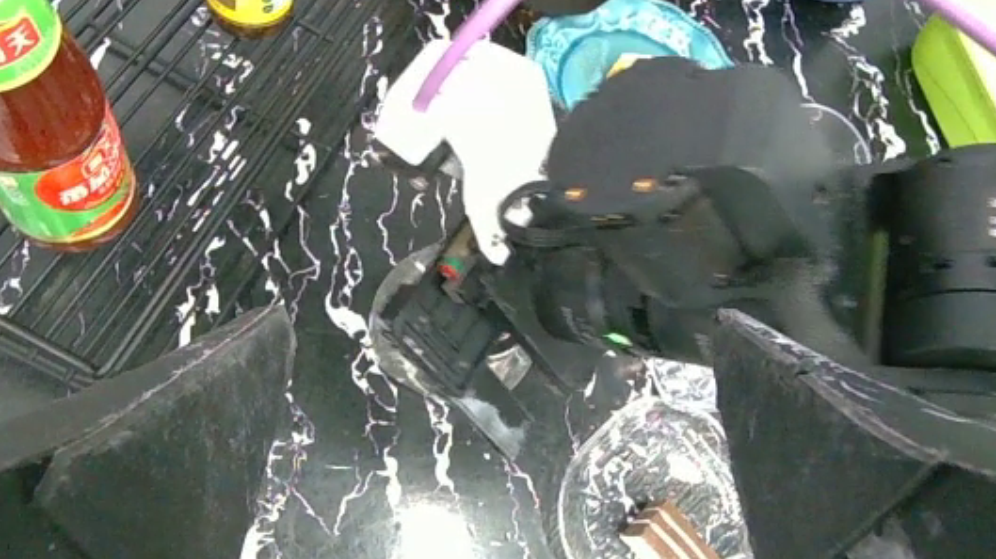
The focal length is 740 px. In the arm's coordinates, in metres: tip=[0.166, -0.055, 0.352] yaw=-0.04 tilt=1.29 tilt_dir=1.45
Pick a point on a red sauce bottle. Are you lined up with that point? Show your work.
Red sauce bottle: pixel (12, 96)
Where the gripper would land if it went straight down: (343, 470)
Gap right in the image ≈ -0.131 m
Gap up in the image ≈ 0.081 m
Image right, in the arm's axes = (cos(yaw), sin(yaw)) = (cos(-0.04), sin(-0.04)) = (0.999, -0.040)
Image up, in the arm's axes = (-sin(yaw), cos(yaw)) = (0.040, 0.999)
Move = gap right · image right + gap up · image up = -0.131 · (0.999, -0.040) + 0.081 · (0.040, 0.999) = (-0.128, 0.086) m
Goal = tip + move = (0.166, -0.055) + (-0.128, 0.086) = (0.038, 0.031) m
Length of the move = √((-0.128)² + 0.086²) = 0.154 m
Lined up (within 0.02 m)? 0.154 ≥ 0.02, so no
